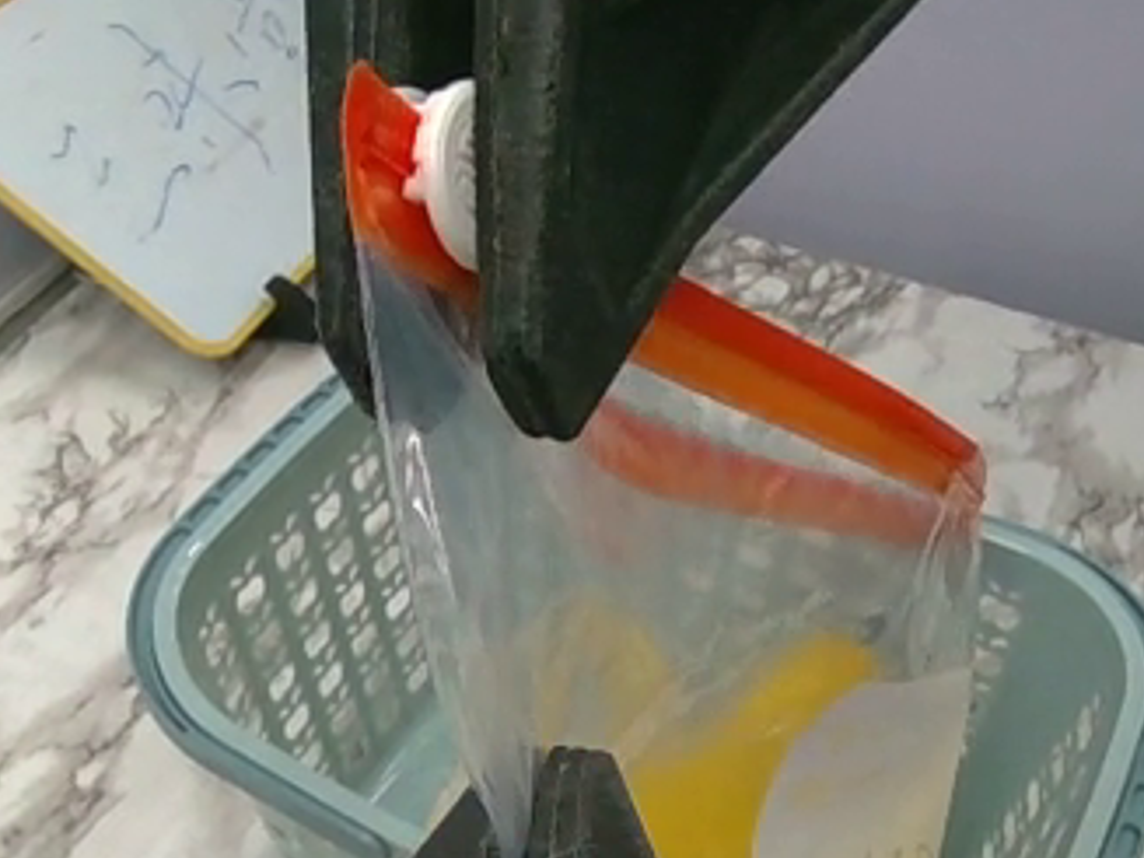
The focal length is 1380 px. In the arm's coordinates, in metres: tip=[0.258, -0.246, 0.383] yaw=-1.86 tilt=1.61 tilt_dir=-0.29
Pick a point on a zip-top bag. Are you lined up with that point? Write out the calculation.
Zip-top bag: pixel (669, 593)
Spot straight below the gripper: (544, 780)
Gap right in the image ≈ 0.014 m
Gap up in the image ≈ 0.026 m
Image right, in the arm's axes = (cos(yaw), sin(yaw)) = (cos(-1.86), sin(-1.86)) = (-0.285, -0.958)
Image up, in the arm's axes = (-sin(yaw), cos(yaw)) = (0.958, -0.285)
Move = gap right × image right + gap up × image up = 0.014 × (-0.285, -0.958) + 0.026 × (0.958, -0.285) = (0.021, -0.021) m
Target = tip + move = (0.258, -0.246) + (0.021, -0.021) = (0.279, -0.267) m
Distance to move = √(0.021² + (-0.021)²) = 0.030 m
Lined up (within 0.02 m)? 0.030 ≥ 0.02, so no
